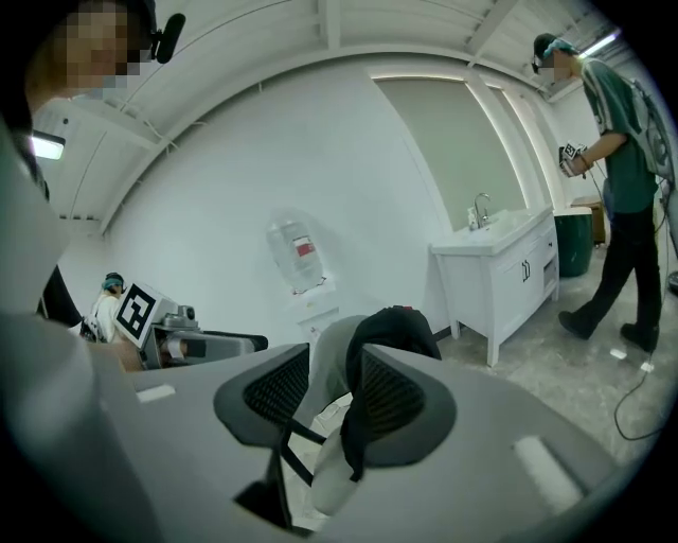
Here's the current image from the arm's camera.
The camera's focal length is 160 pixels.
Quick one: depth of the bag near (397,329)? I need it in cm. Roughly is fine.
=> 39 centimeters
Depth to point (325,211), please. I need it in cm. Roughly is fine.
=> 108 centimeters
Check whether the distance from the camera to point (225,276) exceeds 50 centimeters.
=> yes
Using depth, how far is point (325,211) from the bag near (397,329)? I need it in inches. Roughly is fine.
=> 36 inches
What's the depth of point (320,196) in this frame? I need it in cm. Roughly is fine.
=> 107 centimeters
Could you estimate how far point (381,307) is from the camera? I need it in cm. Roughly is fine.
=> 114 centimeters
